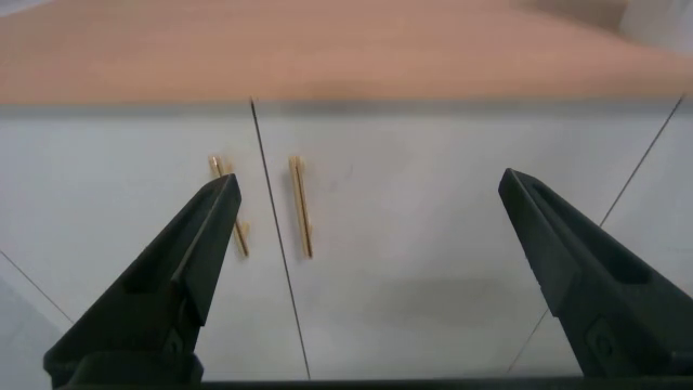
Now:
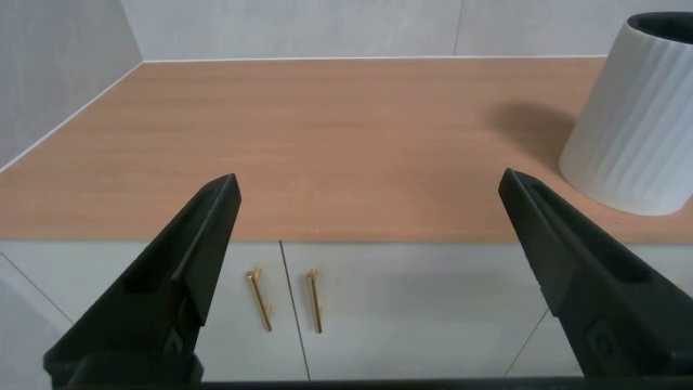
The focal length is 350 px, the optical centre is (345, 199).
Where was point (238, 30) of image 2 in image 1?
out of view
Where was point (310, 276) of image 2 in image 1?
[295, 167]
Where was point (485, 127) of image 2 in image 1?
[514, 18]
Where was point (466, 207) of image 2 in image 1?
[503, 65]
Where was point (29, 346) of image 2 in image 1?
out of view
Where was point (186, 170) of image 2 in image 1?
[140, 42]
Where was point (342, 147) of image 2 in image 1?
[339, 28]
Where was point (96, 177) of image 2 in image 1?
[22, 47]
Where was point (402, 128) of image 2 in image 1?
[412, 18]
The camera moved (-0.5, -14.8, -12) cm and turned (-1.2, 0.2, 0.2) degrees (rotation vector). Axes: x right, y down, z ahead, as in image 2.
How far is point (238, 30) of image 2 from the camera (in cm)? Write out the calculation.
In image 1: out of view, so can't triangulate
Depth ≈ 83.7 cm
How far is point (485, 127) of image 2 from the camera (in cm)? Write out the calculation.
In image 1: (514, 18)
Lens distortion: small
Corrected for the turn = (514, 18) rotated by (1.2, -0.2, -0.2) degrees = (514, 8)
Parallax in y = 8 - 127 = -119 px
Pixels from centre = 8 - 199 = -191 px
Depth = (focal length · move down - pixels from centre · move ahead) / parallax = (350 · (-14.8) - (-191) · (-12)) / (-119) = (-5180 - 2292) / (-119) = -7472 / (-119) = 62.8 cm
